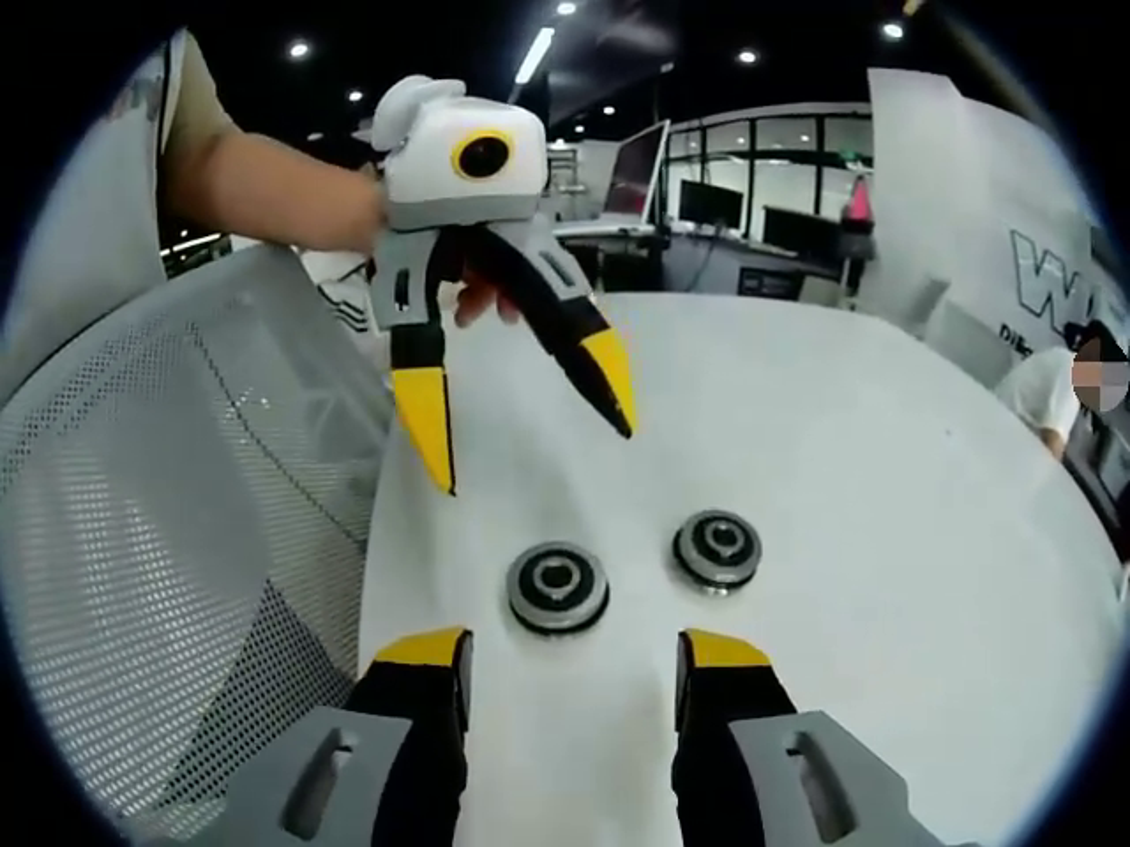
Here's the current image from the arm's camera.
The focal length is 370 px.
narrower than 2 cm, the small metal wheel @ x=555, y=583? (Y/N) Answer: N.
